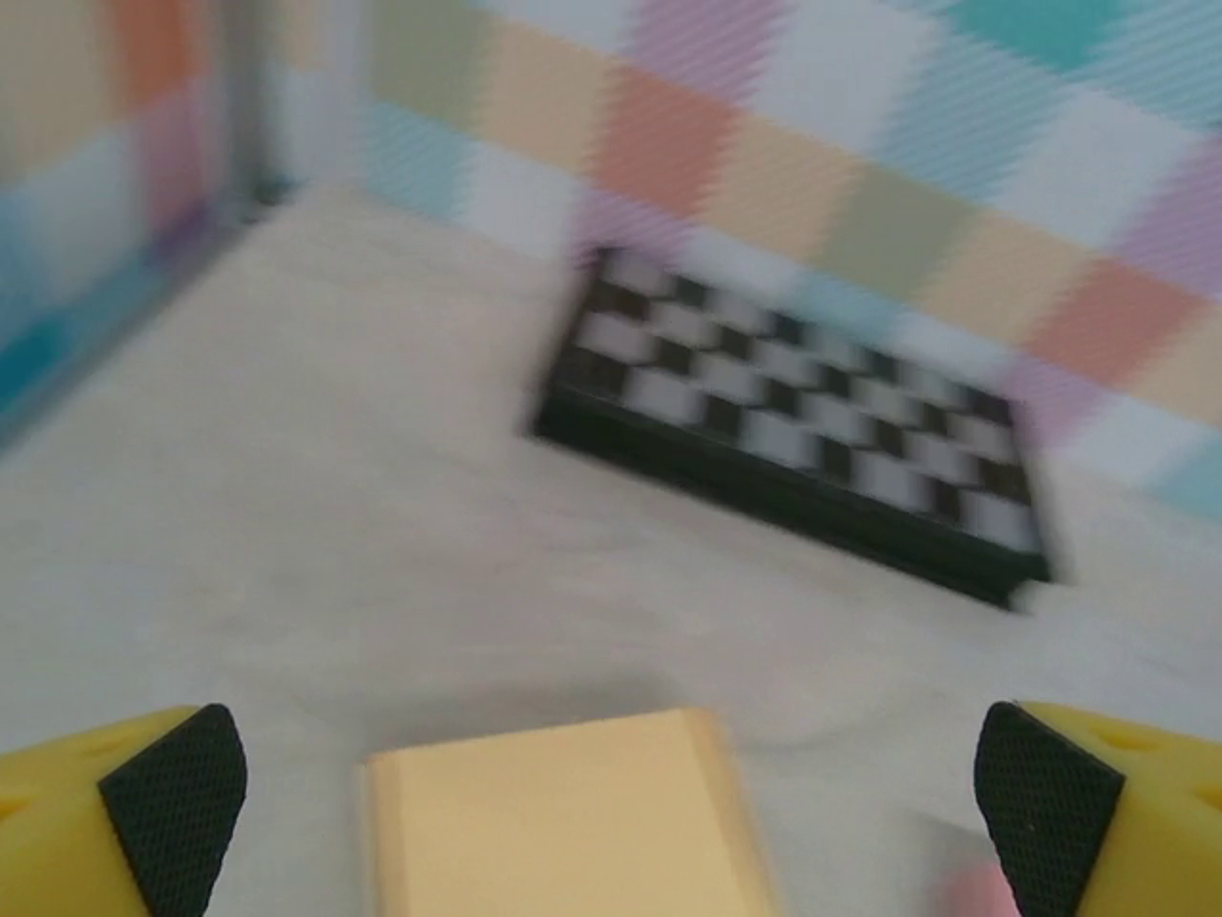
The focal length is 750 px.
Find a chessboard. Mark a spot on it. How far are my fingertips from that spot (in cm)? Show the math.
Where the fingertips would meet: at (606, 744), depth ~ 9.3 cm
Chessboard: at (711, 392), depth ~ 47.5 cm
Ahead = object depth - fingertip depth = 47.5 - 9.3 = 38.2 cm
Right of the fingertips ~ 6.9 cm
Down from the fingertips ~ -7.8 cm
Distance = sqrt(ahead**2 + right**2 + down**2) = sqrt(38.2**2 + 6.9**2 + (-7.8)**2) = 39.6 cm
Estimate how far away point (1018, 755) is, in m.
0.084
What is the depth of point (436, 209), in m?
0.589
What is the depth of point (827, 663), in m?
0.419
